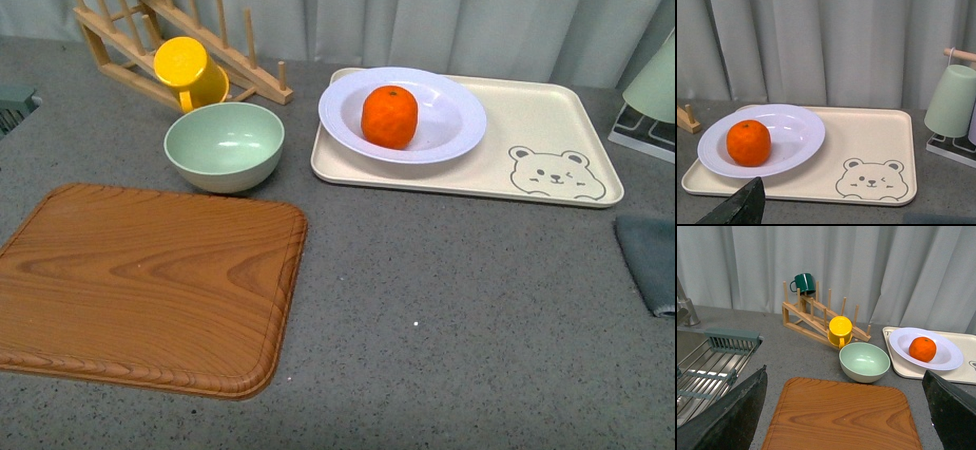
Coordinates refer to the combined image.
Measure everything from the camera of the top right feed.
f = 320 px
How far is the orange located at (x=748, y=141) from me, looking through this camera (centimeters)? 54.2 centimeters.
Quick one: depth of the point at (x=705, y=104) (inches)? 31.4 inches.
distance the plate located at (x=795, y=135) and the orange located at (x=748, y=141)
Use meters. 0.134 meters.
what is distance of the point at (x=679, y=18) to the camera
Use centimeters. 70.8 centimeters.
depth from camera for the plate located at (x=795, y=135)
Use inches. 26.0 inches.
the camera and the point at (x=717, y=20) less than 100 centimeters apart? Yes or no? Yes.
